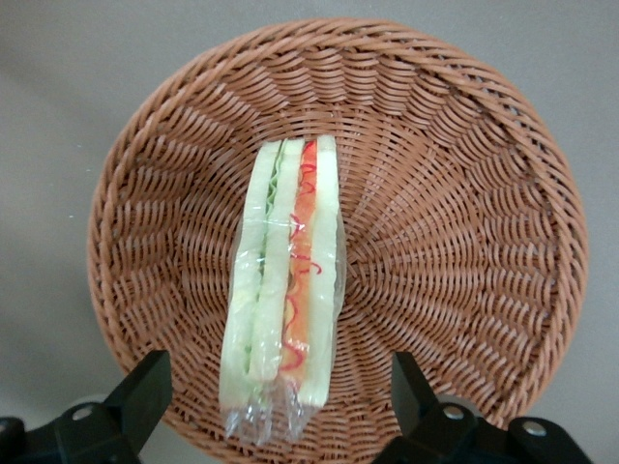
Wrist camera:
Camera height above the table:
26.4 cm
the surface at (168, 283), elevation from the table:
1.6 cm
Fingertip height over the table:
11.9 cm
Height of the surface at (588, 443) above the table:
0.0 cm
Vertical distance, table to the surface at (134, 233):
3.7 cm
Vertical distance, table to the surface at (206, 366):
2.1 cm
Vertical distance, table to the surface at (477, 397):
4.6 cm
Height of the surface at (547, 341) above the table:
6.2 cm
